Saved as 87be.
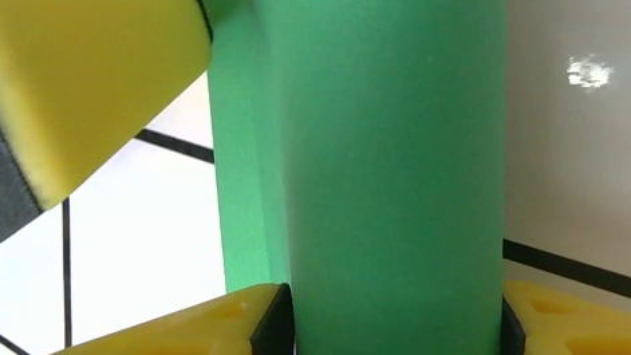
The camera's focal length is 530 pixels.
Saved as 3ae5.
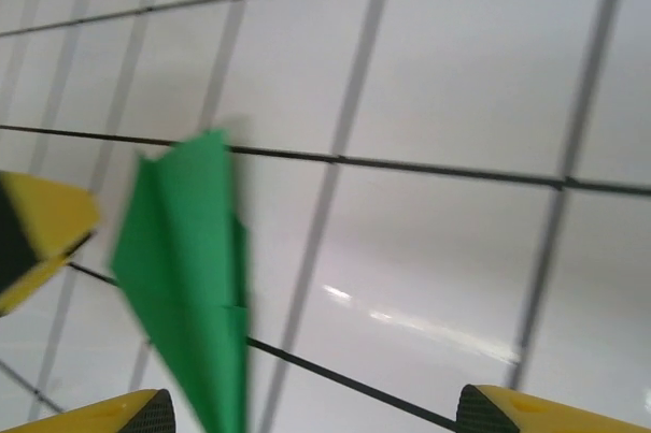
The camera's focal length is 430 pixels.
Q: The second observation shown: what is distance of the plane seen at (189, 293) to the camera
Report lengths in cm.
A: 23.4 cm
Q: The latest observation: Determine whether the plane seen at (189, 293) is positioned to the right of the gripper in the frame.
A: No
